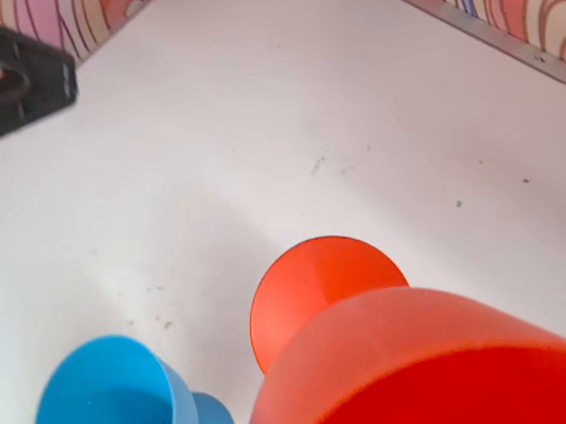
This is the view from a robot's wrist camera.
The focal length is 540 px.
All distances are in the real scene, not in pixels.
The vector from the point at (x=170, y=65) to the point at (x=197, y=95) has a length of 5.7 cm.
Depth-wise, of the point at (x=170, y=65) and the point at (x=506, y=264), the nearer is the point at (x=506, y=264).
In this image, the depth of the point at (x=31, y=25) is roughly 61.2 cm.
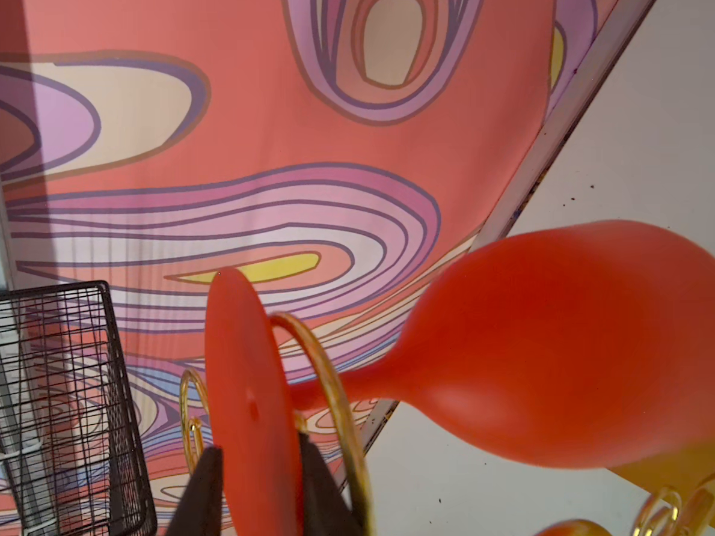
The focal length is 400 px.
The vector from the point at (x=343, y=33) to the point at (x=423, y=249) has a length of 25.4 cm.
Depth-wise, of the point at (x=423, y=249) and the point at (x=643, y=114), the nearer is the point at (x=643, y=114).
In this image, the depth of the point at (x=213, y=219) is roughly 31.1 cm.
